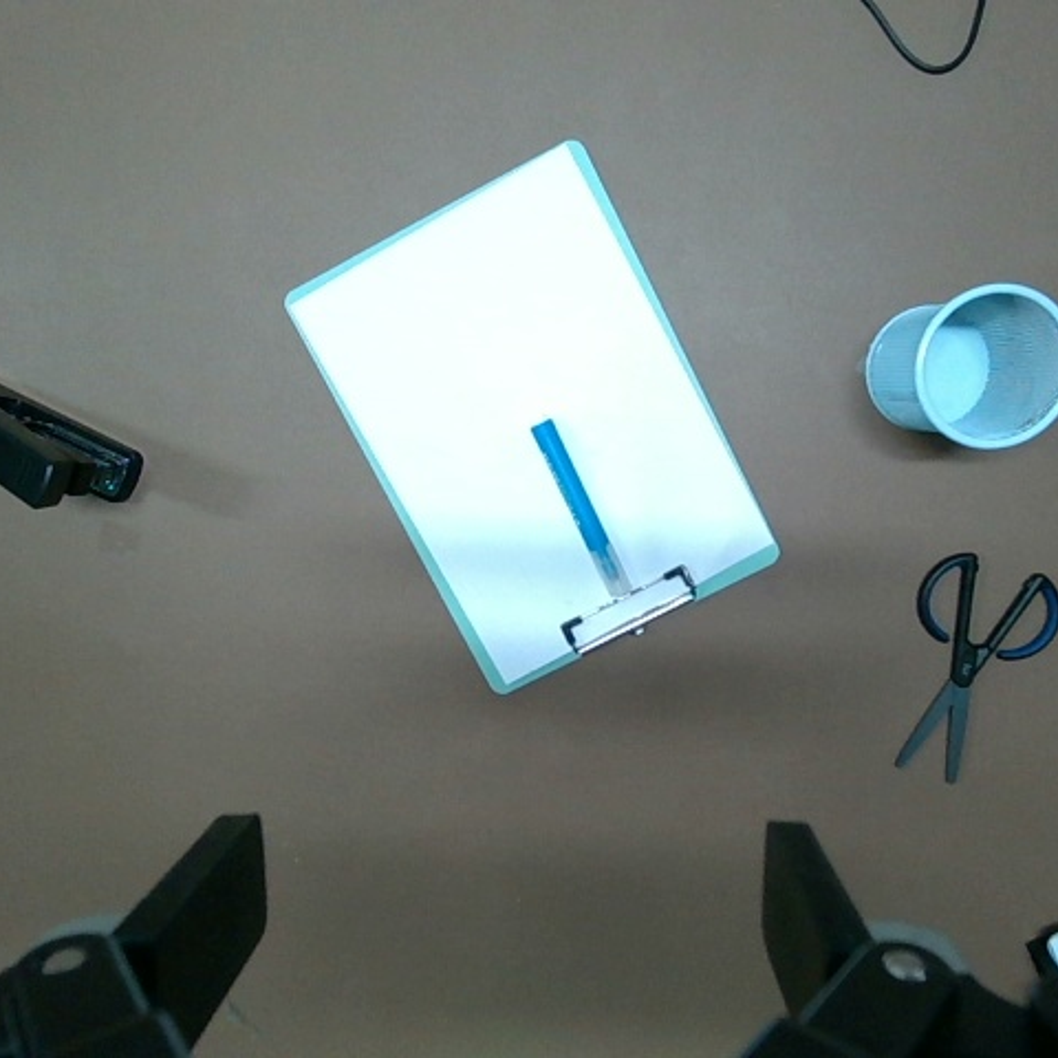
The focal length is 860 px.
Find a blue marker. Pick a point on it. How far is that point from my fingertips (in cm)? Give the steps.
Where the fingertips would meet: pixel (522, 843), depth ≈ 16.4 cm
Blue marker: pixel (545, 435), depth ≈ 56.4 cm
Ahead = object depth − fingertip depth = 56.4 − 16.4 = 40.0 cm
Right of the fingertips ≈ -1.1 cm
Down from the fingertips ≈ -12.4 cm
Distance = √(ahead² + right² + down²) = √(40.0² + (-1.1)² + (-12.4)²) = 41.9 cm
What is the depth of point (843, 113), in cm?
54.2
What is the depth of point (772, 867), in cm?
14.2
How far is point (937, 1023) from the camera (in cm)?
9.5
